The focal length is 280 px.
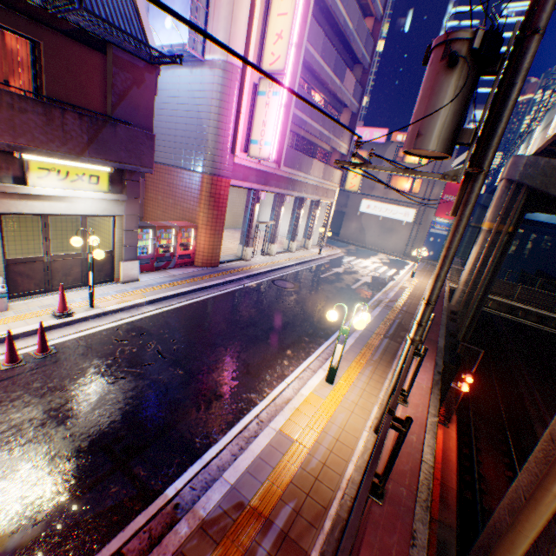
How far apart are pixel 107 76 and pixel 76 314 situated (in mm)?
7255

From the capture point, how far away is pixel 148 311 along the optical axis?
31.1 ft

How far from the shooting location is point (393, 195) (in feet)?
104

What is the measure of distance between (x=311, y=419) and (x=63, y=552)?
4.30 m

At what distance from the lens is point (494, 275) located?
1956 centimetres

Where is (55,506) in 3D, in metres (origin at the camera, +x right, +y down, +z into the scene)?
(-3.15, 3.22, 3.93)

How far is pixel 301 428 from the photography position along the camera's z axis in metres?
5.79

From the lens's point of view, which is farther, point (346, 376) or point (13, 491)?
point (346, 376)

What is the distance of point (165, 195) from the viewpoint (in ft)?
47.7

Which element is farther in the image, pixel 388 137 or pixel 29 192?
pixel 388 137

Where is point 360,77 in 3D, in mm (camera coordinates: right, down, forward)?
(6640, -16196, 22484)

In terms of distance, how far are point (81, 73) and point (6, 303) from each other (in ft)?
22.2

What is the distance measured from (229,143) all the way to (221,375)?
34.0 feet

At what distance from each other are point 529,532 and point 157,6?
5262 mm

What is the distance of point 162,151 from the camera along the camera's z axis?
46.4ft

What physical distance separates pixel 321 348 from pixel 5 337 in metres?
8.53

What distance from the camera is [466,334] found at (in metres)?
21.0

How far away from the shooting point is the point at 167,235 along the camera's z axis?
41.0 ft

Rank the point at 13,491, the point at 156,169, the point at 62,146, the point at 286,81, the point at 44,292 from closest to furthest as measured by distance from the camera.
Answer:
the point at 13,491 → the point at 62,146 → the point at 44,292 → the point at 286,81 → the point at 156,169

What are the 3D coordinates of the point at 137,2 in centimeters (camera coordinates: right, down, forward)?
(-413, -812, 818)

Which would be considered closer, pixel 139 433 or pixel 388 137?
pixel 139 433

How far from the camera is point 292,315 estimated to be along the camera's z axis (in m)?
11.4

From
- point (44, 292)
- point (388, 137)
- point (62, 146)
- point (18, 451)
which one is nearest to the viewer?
point (18, 451)
